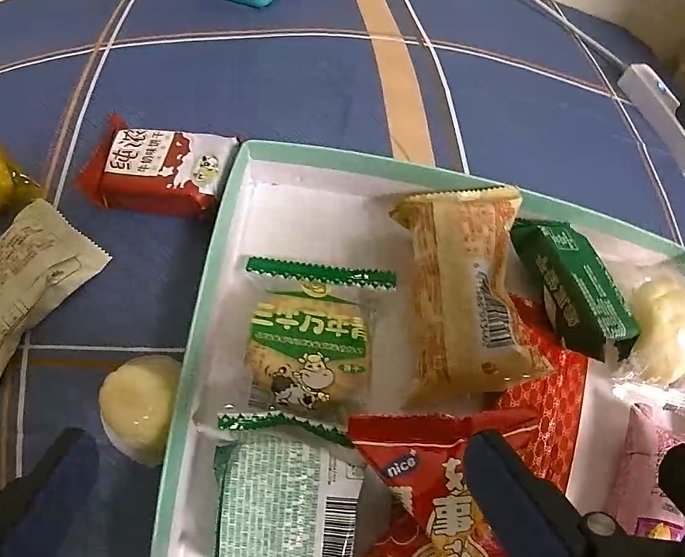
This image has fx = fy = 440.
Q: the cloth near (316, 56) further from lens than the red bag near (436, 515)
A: yes
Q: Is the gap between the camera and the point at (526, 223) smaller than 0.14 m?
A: no
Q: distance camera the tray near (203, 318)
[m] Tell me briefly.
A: 0.163 m.
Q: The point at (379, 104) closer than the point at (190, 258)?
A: no
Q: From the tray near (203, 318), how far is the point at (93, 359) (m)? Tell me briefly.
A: 0.063 m or so.
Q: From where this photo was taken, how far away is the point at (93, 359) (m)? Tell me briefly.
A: 0.172 m.
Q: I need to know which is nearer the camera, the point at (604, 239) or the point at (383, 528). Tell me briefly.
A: Should be the point at (383, 528).
